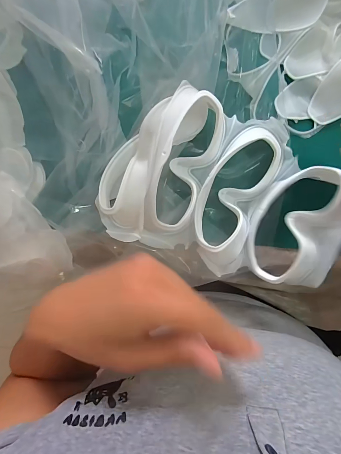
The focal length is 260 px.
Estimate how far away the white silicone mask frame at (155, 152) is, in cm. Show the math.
Endpoints: (184, 81), (136, 241)
Physical span ≈ 16.1 cm
Span in pixels = √((184 - 136)² + (241 - 81)²) = 167 px
Distance = focal length · physical span / span in pixels = 260 · 16.1 / 167 = 25.1 cm
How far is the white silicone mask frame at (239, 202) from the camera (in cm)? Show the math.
Endpoints: (280, 123), (204, 262)
Physical span ≈ 16.6 cm
Span in pixels = √((280 - 204)² + (262 - 123)²) = 158 px
Distance = focal length · physical span / span in pixels = 260 · 16.6 / 158 = 27.3 cm
